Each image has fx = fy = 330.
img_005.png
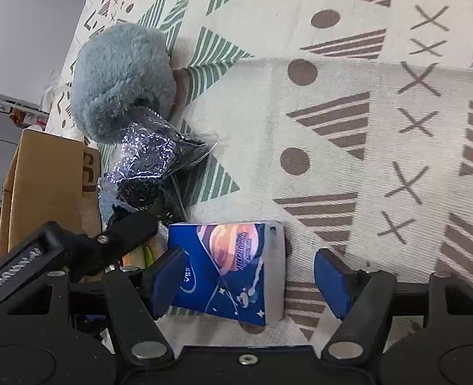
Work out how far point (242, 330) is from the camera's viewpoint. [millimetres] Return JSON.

{"estimate_mm": 178}

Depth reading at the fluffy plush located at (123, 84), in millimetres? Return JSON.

{"estimate_mm": 205}

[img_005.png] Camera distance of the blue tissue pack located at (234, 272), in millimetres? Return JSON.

{"estimate_mm": 166}

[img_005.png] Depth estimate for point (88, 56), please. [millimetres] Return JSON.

{"estimate_mm": 208}

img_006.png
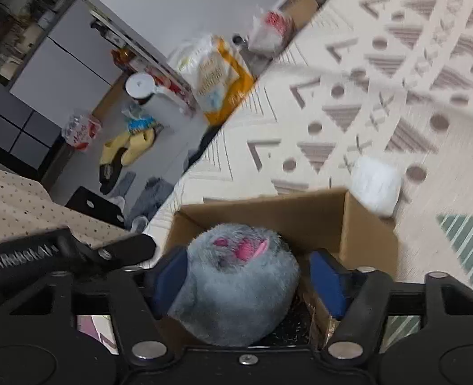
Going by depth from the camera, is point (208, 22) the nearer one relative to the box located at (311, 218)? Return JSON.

{"estimate": false}

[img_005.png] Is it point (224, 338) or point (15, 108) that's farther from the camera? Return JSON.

{"estimate": "point (15, 108)"}

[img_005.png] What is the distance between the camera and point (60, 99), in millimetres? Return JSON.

{"estimate_mm": 530}

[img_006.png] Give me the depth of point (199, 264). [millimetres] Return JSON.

{"estimate_mm": 223}

